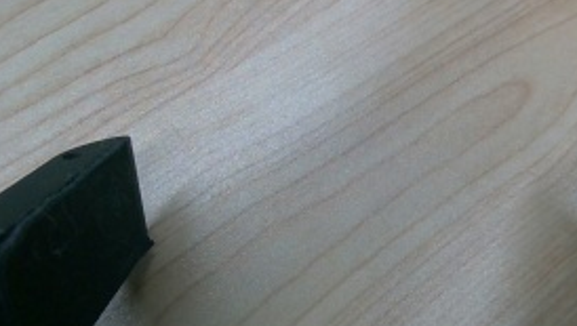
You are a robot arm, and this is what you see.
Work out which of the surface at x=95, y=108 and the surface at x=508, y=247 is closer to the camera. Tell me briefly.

The surface at x=508, y=247.

